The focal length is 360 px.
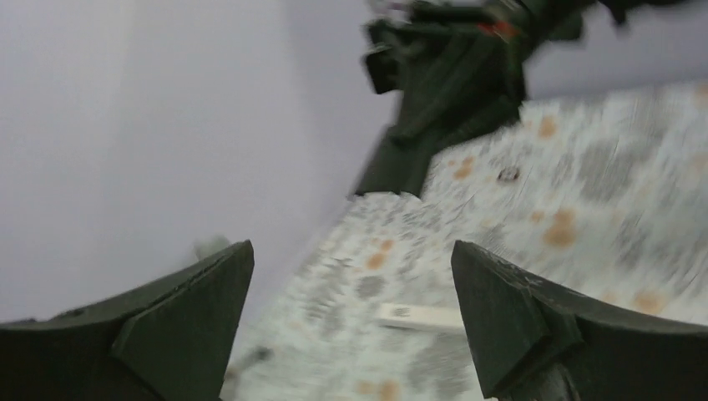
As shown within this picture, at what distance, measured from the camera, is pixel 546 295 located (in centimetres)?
8.7

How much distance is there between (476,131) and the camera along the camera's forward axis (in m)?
0.221

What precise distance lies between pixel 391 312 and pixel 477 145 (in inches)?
16.54

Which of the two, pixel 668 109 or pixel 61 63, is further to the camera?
pixel 668 109

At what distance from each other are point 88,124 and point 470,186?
2.175ft

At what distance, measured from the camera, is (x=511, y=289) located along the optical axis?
0.094 meters

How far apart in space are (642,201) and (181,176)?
73.3 cm

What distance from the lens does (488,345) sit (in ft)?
0.359

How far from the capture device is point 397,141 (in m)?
0.201

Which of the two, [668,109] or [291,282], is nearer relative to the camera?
[668,109]

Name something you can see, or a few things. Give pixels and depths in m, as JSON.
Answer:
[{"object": "white flat strip", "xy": [417, 316], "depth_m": 0.517}]

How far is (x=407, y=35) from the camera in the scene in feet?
0.765

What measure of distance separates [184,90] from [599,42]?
0.780 meters

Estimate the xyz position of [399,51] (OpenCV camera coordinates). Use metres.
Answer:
(0.028, -0.099, 0.233)

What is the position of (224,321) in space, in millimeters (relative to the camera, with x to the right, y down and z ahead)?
(-45, 40, 123)

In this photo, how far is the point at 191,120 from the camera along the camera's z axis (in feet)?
2.164

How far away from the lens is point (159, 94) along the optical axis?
2.040 ft
